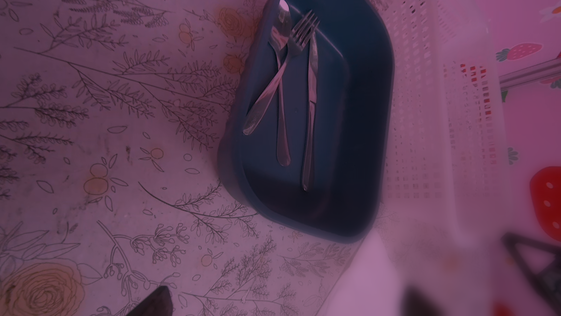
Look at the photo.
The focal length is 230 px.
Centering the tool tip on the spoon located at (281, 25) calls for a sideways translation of 4 millimeters left.
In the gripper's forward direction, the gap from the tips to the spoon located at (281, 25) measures 219 millimeters.
